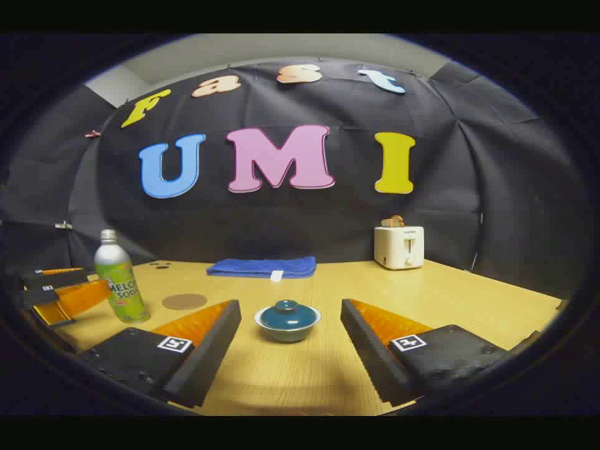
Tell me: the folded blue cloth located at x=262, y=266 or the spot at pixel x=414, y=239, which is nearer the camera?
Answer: the spot at pixel x=414, y=239
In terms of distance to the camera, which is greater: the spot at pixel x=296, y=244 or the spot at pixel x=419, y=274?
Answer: the spot at pixel x=296, y=244
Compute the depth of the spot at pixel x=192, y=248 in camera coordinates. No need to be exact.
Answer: 0.67 m
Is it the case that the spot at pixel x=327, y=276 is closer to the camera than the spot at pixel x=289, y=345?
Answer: no
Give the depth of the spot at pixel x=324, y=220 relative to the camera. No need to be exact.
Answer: 0.67 m
